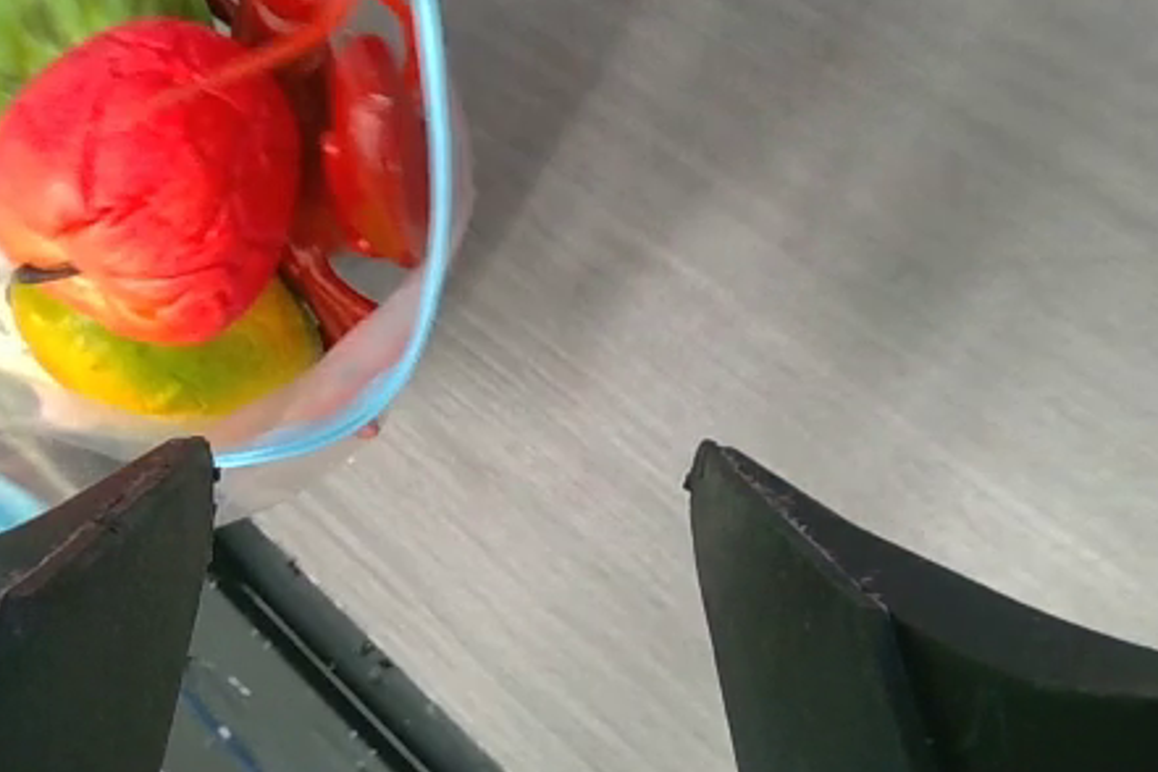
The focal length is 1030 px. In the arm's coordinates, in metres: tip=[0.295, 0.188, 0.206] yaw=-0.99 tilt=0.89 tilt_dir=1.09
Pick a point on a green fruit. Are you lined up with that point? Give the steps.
Green fruit: at (56, 1)
Where the gripper would land, going straight down: (782, 332)
Offset right in the image ≈ -0.127 m
Offset up in the image ≈ 0.082 m
Image right, in the arm's axes = (cos(yaw), sin(yaw)) = (cos(-0.99), sin(-0.99)) = (0.549, -0.836)
Image up, in the arm's axes = (-sin(yaw), cos(yaw)) = (0.836, 0.549)
Move = offset right * image right + offset up * image up = -0.127 * (0.549, -0.836) + 0.082 * (0.836, 0.549) = (-0.001, 0.151) m
Target = tip + move = (0.295, 0.188) + (-0.001, 0.151) = (0.294, 0.339) m
Distance to move = sqrt((-0.001)^2 + 0.151^2) = 0.151 m
Lined up (within 0.02 m)? 0.151 >= 0.02, so no
